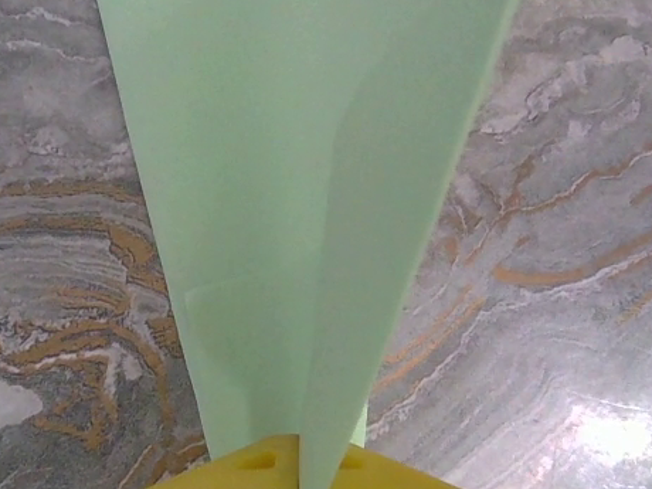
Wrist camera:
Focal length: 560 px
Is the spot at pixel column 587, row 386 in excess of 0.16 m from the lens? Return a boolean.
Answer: false
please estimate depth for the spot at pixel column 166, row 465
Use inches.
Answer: 3.8 in
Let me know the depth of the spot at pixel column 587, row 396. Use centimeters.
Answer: 11.7 cm
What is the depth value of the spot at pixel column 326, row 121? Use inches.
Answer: 4.6 in
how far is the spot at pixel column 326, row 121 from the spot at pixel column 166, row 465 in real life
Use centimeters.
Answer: 7.4 cm
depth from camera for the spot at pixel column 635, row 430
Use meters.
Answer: 0.118 m
